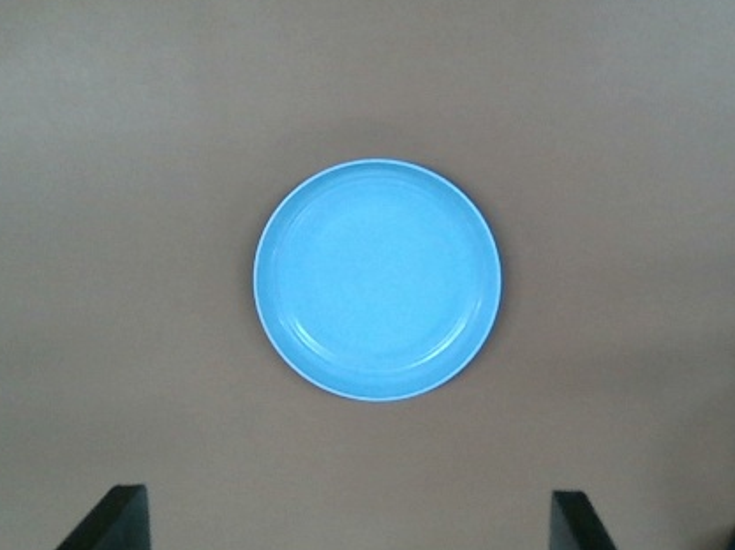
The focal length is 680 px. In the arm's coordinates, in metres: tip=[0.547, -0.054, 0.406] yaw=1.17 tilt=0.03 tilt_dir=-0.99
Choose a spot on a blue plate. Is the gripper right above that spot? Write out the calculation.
Blue plate: pixel (379, 272)
Spot straight below the gripper: (392, 261)
Gap right in the image ≈ -0.010 m
Gap up in the image ≈ -0.009 m
Image right, in the arm's axes = (cos(yaw), sin(yaw)) = (cos(1.17), sin(1.17)) = (0.390, 0.921)
Image up, in the arm's axes = (-sin(yaw), cos(yaw)) = (-0.921, 0.390)
Move = gap right · image right + gap up · image up = -0.010 · (0.390, 0.921) + (-0.009) · (-0.921, 0.390) = (0.004, -0.013) m
New position = tip + move = (0.547, -0.054) + (0.004, -0.013) = (0.551, -0.067) m
Distance to move = √(0.004² + (-0.013)²) = 0.014 m
Lined up (within 0.02 m)? 0.014 < 0.02, so yes
